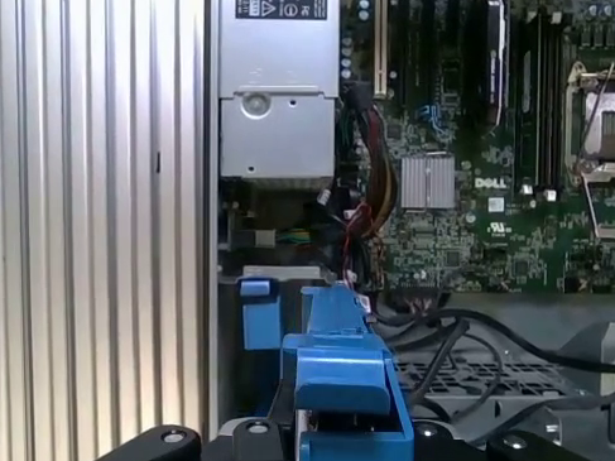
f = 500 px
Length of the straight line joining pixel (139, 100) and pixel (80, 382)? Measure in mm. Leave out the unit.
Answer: 255
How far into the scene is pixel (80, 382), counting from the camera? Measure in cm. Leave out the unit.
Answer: 43.4
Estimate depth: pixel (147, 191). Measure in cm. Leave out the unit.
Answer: 43.6
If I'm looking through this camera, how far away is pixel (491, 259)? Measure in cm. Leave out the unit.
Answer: 42.7
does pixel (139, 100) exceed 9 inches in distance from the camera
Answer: yes
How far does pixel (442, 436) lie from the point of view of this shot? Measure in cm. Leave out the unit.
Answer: 11.1
